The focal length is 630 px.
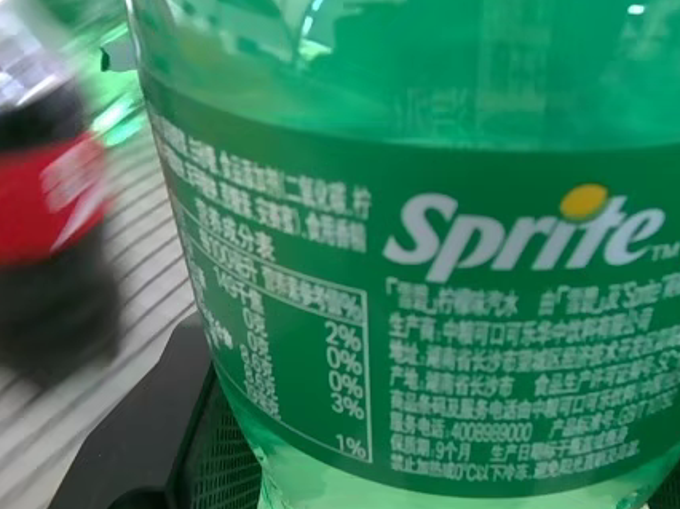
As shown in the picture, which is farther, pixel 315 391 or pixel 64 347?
pixel 64 347

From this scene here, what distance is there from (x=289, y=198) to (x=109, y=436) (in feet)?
0.100

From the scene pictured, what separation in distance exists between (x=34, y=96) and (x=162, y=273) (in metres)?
0.128

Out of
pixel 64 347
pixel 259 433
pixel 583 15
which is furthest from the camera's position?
pixel 64 347

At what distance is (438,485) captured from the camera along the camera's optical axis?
2.39 inches

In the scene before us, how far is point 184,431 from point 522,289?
0.036 meters

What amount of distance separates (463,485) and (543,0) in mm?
44

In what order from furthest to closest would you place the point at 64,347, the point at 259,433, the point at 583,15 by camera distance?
the point at 64,347, the point at 259,433, the point at 583,15

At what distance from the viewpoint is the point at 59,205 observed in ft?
0.641

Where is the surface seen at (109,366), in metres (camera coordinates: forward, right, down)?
(0.256, -0.090, 0.044)

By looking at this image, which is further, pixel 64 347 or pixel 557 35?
pixel 64 347

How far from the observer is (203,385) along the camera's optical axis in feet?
0.228

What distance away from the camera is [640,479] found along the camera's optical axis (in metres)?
0.065

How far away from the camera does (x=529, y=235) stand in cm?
5.2

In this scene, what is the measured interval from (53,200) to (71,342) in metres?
0.060

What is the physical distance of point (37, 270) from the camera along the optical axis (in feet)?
0.664

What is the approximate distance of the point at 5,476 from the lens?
0.217 m

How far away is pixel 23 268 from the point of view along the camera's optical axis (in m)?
0.200

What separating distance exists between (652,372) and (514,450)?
1.4 cm

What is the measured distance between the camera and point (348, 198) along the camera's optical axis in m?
0.054

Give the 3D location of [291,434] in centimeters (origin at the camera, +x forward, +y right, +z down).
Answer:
(6.2, -0.5, 1.7)

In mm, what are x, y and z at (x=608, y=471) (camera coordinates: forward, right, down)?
(62, 27, 22)

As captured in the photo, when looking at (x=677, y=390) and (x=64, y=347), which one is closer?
(x=677, y=390)
